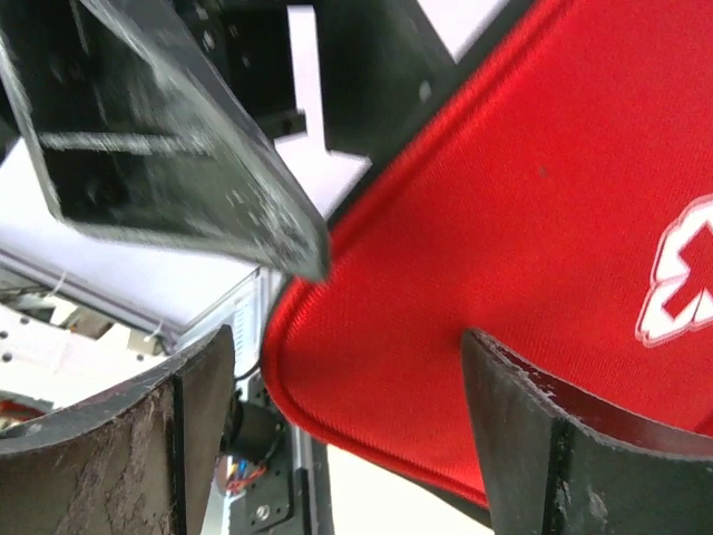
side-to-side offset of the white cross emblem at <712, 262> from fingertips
It comes to 4.8 inches right.
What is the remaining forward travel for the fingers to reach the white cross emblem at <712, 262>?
Approx. 0.9 inches.
